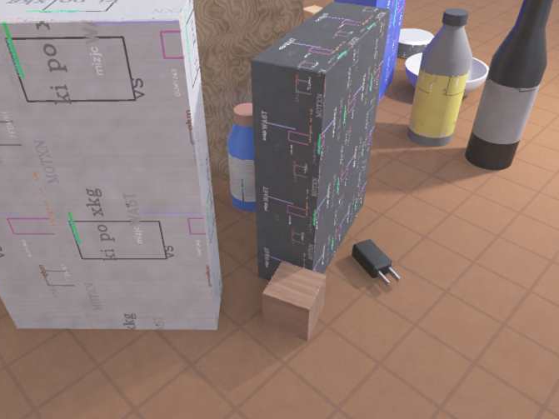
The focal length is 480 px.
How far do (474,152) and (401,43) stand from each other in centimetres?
37.7

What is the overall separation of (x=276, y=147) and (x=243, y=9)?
19.9 centimetres

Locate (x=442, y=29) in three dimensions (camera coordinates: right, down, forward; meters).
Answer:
(0.206, -0.228, 0.621)

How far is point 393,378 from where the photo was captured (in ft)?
1.331

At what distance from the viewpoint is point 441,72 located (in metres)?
0.630

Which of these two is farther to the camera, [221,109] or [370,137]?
[221,109]

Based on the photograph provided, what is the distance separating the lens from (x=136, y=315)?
0.429 m

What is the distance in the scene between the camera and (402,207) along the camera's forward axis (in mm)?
587

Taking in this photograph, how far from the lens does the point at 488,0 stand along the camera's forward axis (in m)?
1.265

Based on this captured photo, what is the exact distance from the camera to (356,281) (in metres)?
0.491

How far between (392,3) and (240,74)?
0.303 metres

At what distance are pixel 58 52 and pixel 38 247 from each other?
16.9cm

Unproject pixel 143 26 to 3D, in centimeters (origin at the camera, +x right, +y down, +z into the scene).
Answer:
(-7.7, -10.4, 27.1)

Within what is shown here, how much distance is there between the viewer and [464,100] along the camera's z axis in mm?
813

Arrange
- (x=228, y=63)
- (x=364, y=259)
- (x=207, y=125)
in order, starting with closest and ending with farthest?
(x=364, y=259)
(x=228, y=63)
(x=207, y=125)

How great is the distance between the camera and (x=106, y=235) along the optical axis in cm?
36.9
